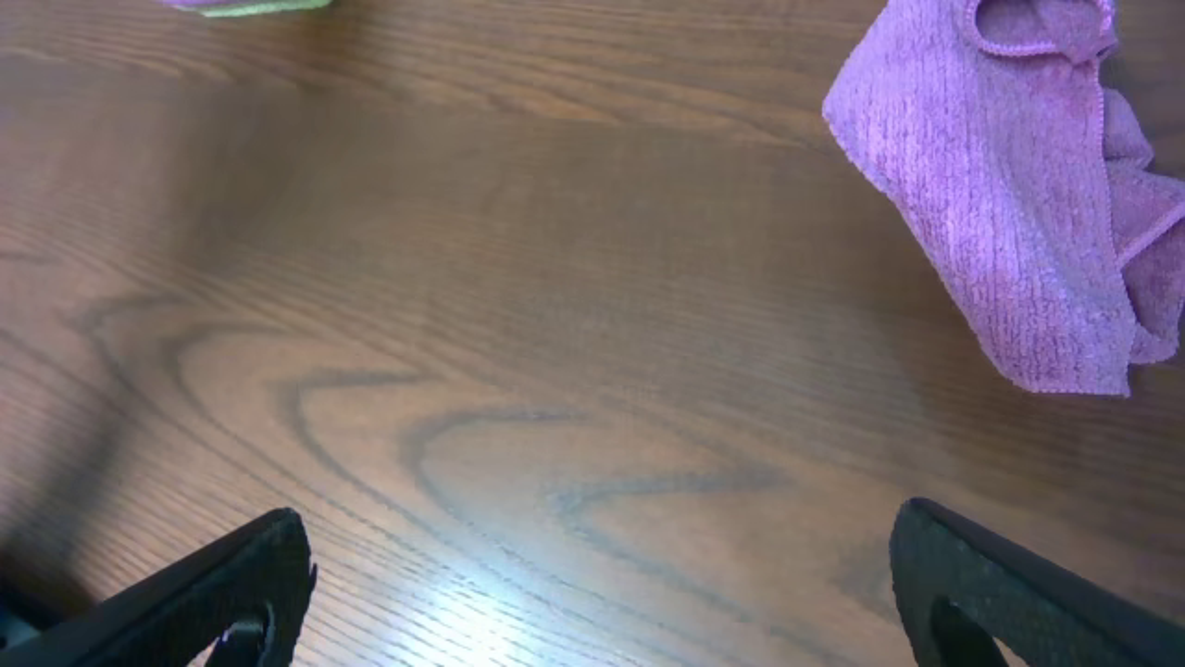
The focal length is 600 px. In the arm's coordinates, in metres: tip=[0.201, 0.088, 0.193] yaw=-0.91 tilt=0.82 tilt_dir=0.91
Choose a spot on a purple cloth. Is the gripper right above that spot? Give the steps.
Purple cloth: at (982, 128)
Where the gripper would land: (702, 555)
Gap right in the picture ≈ 0.131 m
Gap up in the picture ≈ 0.167 m
Picture right, in the arm's axes = (cos(yaw), sin(yaw)) = (cos(-0.91), sin(-0.91)) = (0.614, -0.790)
Picture up, in the arm's axes = (-sin(yaw), cos(yaw)) = (0.790, 0.614)
Move = gap right × picture right + gap up × picture up = 0.131 × (0.614, -0.790) + 0.167 × (0.790, 0.614) = (0.212, -0.001) m
Target = tip + move = (0.201, 0.088) + (0.212, -0.001) = (0.413, 0.087) m
Length of the move = √(0.212² + (-0.001)²) = 0.212 m
Lined up (within 0.02 m)? 0.212 ≥ 0.02, so no
